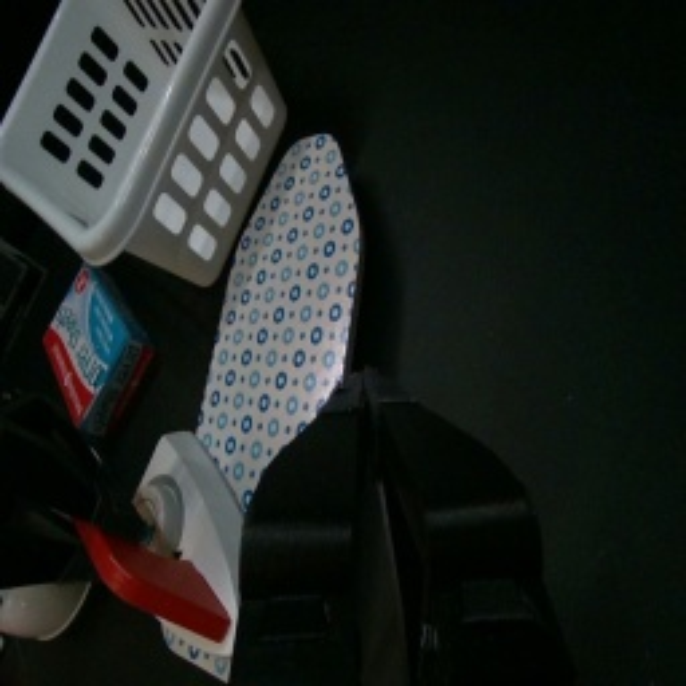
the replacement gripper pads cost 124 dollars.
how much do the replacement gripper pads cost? they cost 124 dollars.
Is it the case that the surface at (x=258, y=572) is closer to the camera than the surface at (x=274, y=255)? yes
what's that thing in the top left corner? it's a white plastic basket with rows of holes in its sides.
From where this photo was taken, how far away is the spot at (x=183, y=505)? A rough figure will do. 26 cm
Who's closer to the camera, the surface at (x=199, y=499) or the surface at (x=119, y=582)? the surface at (x=119, y=582)
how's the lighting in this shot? pretty dark and dim
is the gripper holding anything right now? nothing that i can see
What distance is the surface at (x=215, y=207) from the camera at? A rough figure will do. 33 cm
